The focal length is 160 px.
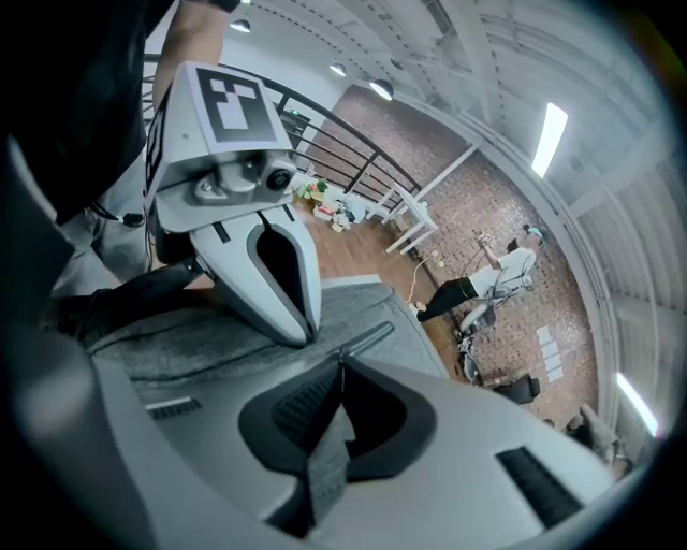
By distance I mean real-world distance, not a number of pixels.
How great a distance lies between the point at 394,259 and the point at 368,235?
56.6 centimetres

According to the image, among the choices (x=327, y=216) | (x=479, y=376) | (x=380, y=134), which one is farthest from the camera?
(x=380, y=134)

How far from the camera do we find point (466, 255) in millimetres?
2552

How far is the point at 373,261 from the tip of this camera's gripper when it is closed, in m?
2.028

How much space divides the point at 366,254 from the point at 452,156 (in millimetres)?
2852

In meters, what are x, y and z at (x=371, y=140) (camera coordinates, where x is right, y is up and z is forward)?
(0.842, 3.720, 3.758)

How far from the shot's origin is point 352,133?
1.696 metres

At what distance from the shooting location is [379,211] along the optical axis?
3028 millimetres

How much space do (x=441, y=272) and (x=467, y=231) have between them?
0.920m

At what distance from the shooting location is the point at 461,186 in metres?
2.469

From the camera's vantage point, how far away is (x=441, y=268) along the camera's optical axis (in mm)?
2911

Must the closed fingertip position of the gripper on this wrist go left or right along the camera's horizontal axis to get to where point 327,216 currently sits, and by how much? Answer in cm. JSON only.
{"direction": "left", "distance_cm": 16.4}

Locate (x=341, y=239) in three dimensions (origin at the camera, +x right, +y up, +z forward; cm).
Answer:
(0.0, 41.3, 193.8)

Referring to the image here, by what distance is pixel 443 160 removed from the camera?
8.534 ft

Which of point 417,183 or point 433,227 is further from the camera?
point 417,183

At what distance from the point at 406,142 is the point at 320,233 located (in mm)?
3504

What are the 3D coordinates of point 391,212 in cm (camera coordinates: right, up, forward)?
(100.0, 123.4, 309.6)

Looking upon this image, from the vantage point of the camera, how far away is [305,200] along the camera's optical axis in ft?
6.241

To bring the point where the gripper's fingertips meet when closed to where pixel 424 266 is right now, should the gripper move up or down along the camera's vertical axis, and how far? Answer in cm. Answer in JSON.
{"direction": "up", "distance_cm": 17.9}

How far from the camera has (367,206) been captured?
2789mm

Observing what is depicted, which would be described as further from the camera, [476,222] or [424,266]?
[424,266]

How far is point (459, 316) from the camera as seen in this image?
2.630 m

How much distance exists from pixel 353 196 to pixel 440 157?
217.3 cm

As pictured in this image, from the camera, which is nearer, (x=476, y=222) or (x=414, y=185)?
(x=476, y=222)

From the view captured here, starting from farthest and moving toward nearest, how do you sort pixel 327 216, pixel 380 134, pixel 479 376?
1. pixel 380 134
2. pixel 479 376
3. pixel 327 216

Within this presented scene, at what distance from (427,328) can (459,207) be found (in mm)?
2309

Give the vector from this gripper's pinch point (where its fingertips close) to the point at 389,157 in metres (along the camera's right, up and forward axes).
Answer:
(0.736, 1.838, 2.034)
